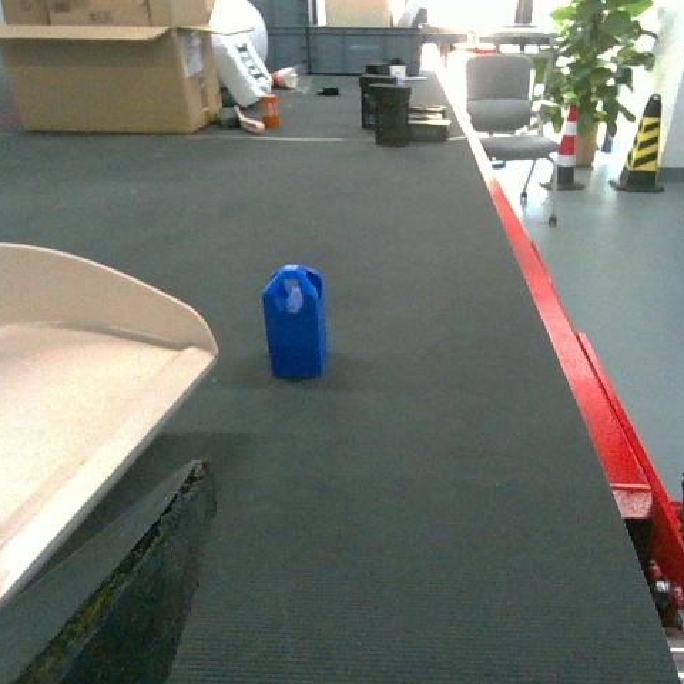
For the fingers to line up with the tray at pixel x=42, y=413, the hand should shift 229 mm left.
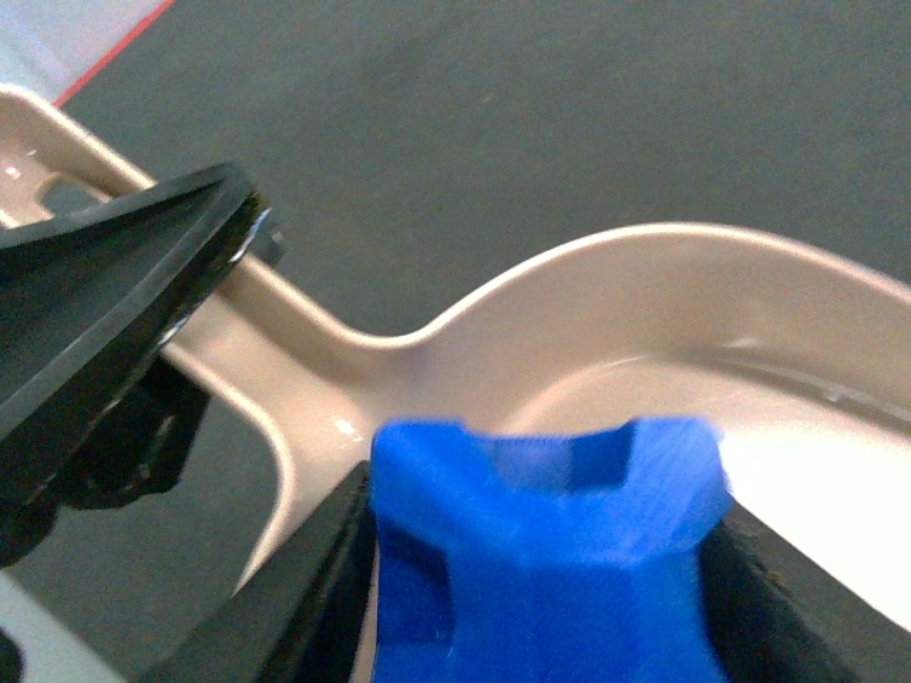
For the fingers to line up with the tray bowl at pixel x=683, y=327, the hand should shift 54 mm right.
